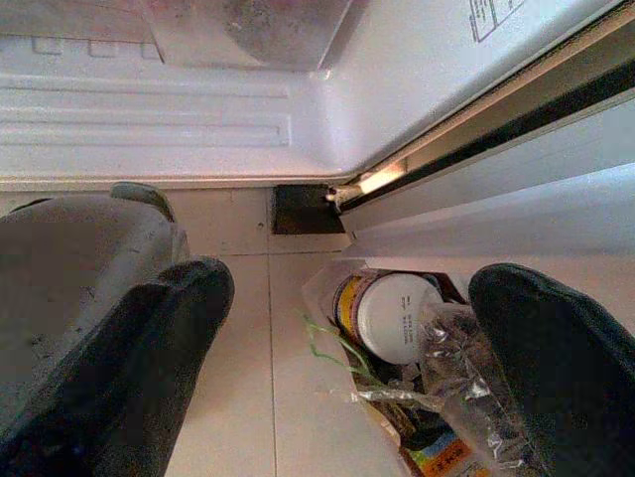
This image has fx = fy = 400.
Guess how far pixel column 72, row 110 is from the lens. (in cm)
About 38.5 cm.
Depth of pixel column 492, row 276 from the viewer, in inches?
About 3.8 in.
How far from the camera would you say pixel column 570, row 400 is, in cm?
About 7.2 cm.
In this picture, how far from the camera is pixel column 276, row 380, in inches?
About 22.2 in.
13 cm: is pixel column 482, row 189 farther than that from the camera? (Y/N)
Y.
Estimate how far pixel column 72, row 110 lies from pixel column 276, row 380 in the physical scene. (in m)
About 0.410 m.
